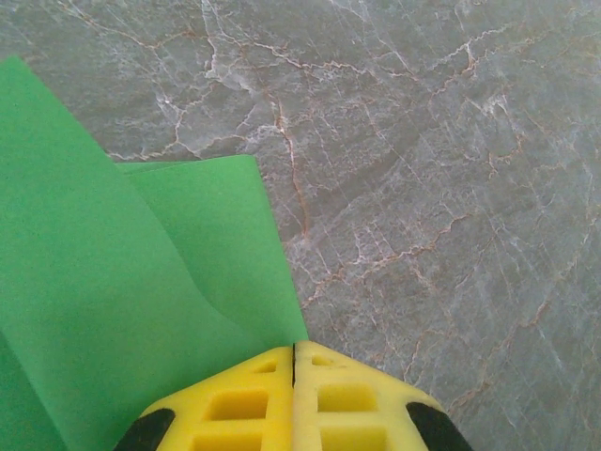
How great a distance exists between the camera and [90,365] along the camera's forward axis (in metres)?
0.07

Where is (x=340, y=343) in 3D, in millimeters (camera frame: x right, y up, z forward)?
(13, -34, 107)

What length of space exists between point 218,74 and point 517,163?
15.3 centimetres

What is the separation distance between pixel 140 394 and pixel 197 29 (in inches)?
3.79

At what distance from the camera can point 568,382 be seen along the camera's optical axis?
0.16 meters

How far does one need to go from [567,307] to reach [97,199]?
20.4cm

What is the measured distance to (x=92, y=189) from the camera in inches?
3.09

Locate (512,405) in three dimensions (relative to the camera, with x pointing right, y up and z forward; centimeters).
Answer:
(8.3, -6.8, 14.0)

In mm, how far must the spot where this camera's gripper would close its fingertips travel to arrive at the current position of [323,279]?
25

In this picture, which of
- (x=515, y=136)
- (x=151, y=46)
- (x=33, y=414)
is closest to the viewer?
(x=33, y=414)

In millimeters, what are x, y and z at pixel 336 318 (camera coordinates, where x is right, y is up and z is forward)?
(12, -27, 108)

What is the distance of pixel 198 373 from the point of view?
8.4 centimetres

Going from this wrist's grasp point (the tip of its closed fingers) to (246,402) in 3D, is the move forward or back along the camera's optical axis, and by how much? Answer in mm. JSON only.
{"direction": "back", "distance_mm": 21}

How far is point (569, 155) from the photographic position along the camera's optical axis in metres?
0.21

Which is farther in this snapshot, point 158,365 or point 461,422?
point 461,422

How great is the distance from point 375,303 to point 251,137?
6.4 cm

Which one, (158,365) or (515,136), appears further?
(515,136)

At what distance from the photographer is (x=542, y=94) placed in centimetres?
21.4

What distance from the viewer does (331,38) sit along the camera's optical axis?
0.435 feet

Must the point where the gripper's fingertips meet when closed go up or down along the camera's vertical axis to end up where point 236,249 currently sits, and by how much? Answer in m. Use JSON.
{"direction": "up", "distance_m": 0.029}

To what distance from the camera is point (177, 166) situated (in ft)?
0.29

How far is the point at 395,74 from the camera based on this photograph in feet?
0.48

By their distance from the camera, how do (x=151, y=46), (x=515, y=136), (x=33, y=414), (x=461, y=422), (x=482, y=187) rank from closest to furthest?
(x=33, y=414), (x=151, y=46), (x=461, y=422), (x=482, y=187), (x=515, y=136)

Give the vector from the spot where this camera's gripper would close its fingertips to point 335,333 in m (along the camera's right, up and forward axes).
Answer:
(0.010, 0.004, 0.013)

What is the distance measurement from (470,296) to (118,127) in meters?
0.13

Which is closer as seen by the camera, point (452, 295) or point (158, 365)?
point (158, 365)

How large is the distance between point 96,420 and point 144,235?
39 millimetres
